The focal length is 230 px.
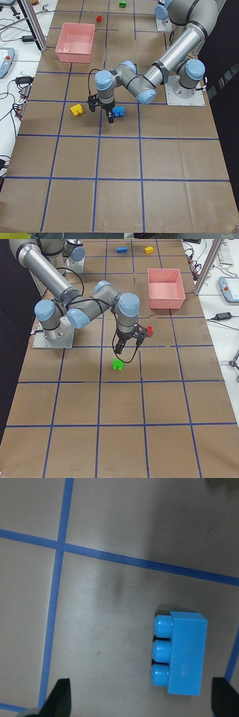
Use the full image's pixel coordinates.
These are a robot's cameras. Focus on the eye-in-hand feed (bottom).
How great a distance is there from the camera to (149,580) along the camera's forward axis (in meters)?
0.267

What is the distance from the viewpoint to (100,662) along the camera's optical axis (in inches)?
11.44

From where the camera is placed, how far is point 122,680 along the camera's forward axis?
11.62 inches

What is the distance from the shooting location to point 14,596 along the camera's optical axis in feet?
0.935

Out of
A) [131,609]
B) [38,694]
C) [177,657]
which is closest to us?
[177,657]

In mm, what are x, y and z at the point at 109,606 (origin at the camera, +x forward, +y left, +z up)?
(275, 12, -10)

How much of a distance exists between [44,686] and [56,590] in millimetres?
133

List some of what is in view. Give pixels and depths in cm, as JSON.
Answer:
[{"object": "blue block", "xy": [183, 652], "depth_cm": 24.9}]

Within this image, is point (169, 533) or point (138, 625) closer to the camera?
point (169, 533)

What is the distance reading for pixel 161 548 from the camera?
0.259 metres

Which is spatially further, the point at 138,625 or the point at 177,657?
the point at 138,625

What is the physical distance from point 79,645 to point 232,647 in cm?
18.8

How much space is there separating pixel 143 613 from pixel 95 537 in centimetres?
10.4

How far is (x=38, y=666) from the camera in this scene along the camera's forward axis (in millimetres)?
302

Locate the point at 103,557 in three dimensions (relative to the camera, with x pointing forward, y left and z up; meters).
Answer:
(0.264, 0.018, 0.046)

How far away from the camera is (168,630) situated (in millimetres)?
252

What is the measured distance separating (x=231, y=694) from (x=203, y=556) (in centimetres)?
17.3

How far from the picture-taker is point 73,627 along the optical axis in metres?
0.283
